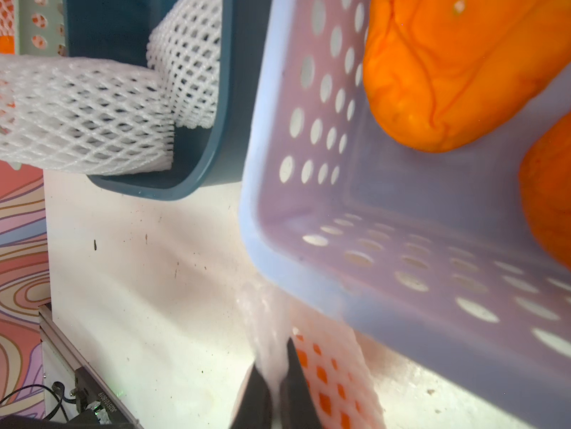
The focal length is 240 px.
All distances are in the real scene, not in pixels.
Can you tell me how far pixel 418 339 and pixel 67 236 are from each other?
501mm

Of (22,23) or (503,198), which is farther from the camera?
(22,23)

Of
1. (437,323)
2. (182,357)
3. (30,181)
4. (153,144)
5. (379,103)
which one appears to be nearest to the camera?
(437,323)

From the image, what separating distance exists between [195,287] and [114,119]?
0.143 metres

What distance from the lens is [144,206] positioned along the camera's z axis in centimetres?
25.8

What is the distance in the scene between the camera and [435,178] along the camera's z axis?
11.9 cm

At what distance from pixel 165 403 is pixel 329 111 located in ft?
1.084

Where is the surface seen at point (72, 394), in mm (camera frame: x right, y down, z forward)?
(-350, 275, 385)

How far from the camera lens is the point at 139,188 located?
138mm

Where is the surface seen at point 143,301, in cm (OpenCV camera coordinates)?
(-16.4, 9.4, 27.3)

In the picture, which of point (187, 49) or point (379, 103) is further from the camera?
point (187, 49)

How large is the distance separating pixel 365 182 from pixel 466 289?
75 mm

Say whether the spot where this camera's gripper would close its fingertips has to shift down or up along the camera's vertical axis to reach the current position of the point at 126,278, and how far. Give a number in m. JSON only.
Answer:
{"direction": "down", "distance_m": 0.023}

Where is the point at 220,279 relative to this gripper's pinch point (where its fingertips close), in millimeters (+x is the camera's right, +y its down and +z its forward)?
(-54, 2, 111)

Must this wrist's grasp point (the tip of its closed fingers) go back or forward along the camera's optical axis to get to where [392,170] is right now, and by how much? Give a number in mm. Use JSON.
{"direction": "forward", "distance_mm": 33}

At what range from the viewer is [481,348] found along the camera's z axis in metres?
0.050

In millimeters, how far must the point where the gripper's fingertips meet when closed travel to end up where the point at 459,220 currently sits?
99

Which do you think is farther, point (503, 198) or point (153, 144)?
point (153, 144)

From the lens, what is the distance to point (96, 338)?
35.2 cm

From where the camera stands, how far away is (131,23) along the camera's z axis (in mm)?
207

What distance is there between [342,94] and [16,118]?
18.4 centimetres

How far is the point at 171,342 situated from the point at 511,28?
1.025 feet

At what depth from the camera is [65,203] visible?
372 millimetres

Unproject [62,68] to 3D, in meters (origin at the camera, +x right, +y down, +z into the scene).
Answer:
(-0.132, -0.081, 0.138)

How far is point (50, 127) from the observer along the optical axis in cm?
13.8

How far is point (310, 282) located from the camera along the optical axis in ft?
0.219

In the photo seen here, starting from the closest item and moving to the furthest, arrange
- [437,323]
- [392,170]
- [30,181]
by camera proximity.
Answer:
1. [437,323]
2. [392,170]
3. [30,181]
